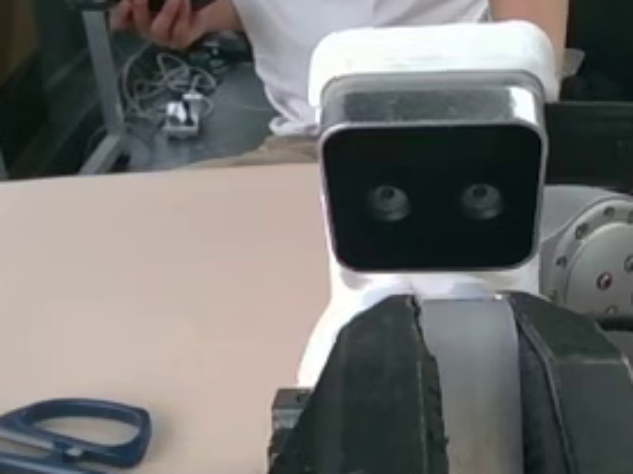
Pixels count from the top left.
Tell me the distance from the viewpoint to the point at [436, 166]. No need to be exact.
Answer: 16 cm
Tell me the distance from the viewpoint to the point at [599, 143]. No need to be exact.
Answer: 19 cm
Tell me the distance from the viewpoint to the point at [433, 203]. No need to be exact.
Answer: 16 cm
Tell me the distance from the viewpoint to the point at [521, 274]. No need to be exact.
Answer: 17 cm
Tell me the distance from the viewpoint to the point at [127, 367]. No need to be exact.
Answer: 49 cm
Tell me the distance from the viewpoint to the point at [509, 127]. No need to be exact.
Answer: 15 cm
